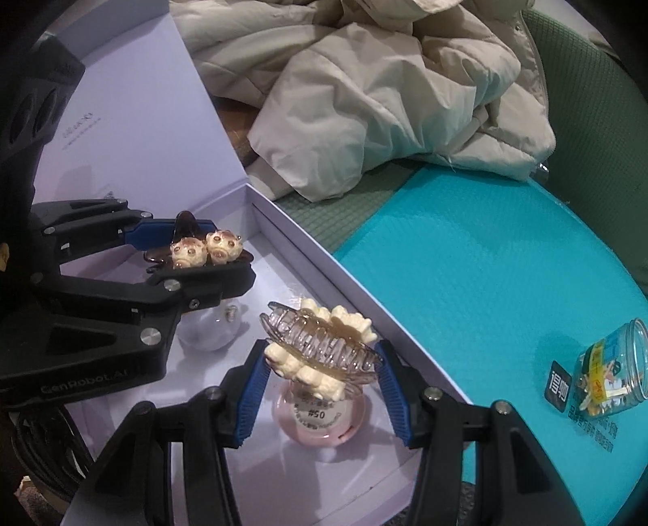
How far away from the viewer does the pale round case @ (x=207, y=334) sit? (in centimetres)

around 14.2 centimetres

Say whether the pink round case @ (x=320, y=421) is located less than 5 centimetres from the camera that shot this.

no

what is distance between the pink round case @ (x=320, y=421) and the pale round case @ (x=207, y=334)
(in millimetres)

around 86 millimetres

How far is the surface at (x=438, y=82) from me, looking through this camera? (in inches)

around 6.1 inches

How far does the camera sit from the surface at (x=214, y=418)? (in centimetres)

around 6.4 centimetres

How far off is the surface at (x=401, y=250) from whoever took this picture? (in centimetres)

around 20.4 centimetres

